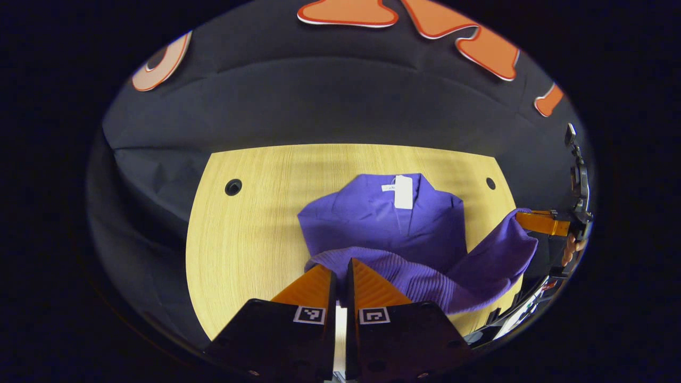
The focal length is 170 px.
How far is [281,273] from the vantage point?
0.336m

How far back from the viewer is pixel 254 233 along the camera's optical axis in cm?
37.8

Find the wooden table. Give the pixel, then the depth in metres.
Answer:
[250,213], 0.403 metres

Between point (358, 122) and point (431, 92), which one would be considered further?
point (358, 122)

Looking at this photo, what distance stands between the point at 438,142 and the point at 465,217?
11.39 inches

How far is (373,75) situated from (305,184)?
34.1cm

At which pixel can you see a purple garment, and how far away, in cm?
(383,223), 39.3 cm

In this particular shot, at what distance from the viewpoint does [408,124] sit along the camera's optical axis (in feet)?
1.281

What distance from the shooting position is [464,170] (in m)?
0.493

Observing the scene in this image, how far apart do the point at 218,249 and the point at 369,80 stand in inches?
22.24

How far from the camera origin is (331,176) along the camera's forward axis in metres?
0.462

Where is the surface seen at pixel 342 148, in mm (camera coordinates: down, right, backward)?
(-163, 9, -506)

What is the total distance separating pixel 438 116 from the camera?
342 millimetres

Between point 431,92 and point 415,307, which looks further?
point 431,92

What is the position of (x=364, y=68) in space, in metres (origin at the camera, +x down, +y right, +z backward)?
(-0.248, 0.042, -0.215)

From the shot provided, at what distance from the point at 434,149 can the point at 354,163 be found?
0.316 meters

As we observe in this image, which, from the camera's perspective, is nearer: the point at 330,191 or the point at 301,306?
the point at 301,306

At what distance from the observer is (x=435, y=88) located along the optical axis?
238mm

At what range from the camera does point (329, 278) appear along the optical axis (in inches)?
4.28
